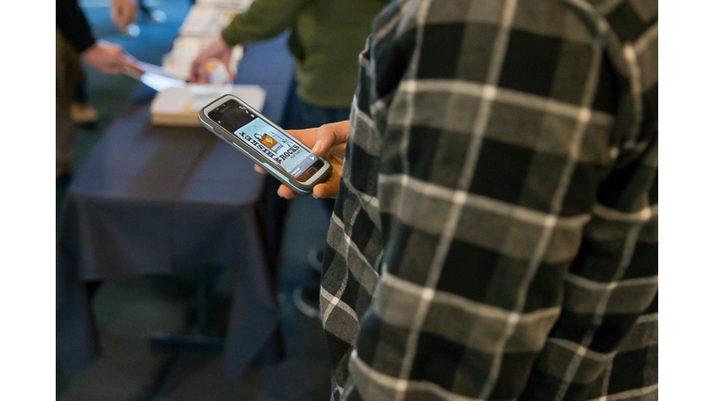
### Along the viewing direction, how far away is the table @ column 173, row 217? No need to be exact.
2142 mm

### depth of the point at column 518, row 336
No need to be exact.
1153 mm

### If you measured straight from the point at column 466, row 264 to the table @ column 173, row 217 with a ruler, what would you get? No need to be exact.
1194 mm

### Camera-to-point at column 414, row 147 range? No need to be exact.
1132 mm

